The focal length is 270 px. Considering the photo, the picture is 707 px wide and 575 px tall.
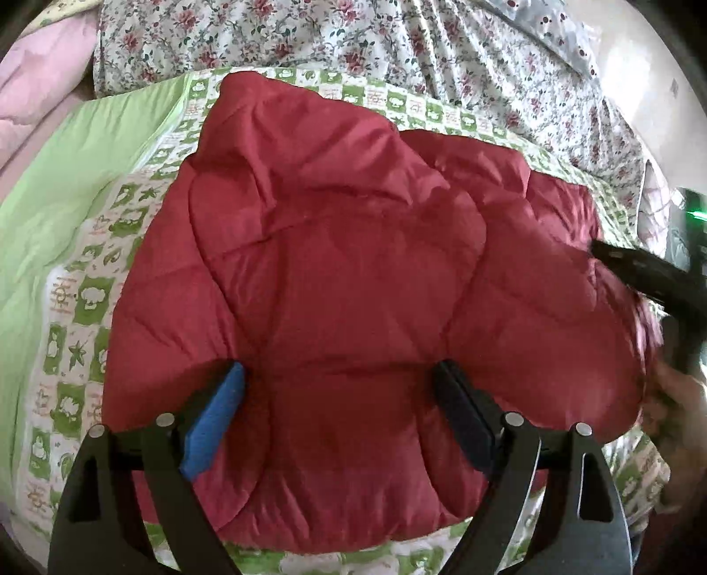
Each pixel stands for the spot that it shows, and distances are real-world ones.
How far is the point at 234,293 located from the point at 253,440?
6.0 cm

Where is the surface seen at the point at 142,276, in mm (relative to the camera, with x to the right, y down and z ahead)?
(-87, -6, 97)

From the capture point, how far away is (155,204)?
0.734ft

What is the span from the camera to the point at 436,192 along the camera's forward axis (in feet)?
0.489

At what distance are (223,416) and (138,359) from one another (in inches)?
1.63

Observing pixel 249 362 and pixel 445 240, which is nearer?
pixel 249 362

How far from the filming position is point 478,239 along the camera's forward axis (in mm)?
135

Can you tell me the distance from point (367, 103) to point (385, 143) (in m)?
0.337

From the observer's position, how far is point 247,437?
0.090 metres

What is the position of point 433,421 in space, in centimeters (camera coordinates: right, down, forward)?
(3.6, 5.2, 9.4)

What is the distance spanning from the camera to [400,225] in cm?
13.3

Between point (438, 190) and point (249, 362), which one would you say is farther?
point (438, 190)

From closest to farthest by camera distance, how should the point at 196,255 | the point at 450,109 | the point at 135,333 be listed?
1. the point at 135,333
2. the point at 196,255
3. the point at 450,109

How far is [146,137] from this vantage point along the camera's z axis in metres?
0.307

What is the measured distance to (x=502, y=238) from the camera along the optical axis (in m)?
0.136

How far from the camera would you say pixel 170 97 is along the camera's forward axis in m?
0.327

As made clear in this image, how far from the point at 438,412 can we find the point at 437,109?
0.525m
